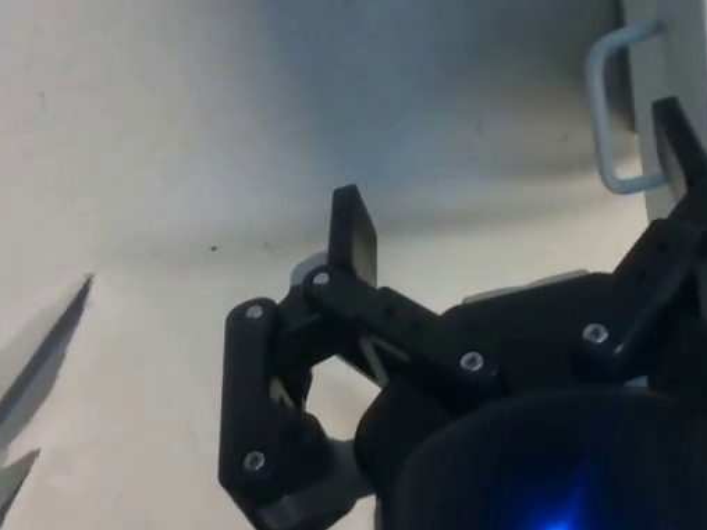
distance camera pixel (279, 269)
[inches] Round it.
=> 21 in or so.
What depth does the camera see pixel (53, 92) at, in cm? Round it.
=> Roughly 44 cm.
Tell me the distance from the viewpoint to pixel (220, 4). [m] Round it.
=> Somewhere near 0.45 m.
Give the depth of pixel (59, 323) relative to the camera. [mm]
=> 492 mm or so.
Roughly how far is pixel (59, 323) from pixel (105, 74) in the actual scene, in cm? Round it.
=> I'd say 14 cm.
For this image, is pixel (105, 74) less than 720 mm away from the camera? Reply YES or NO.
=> YES.
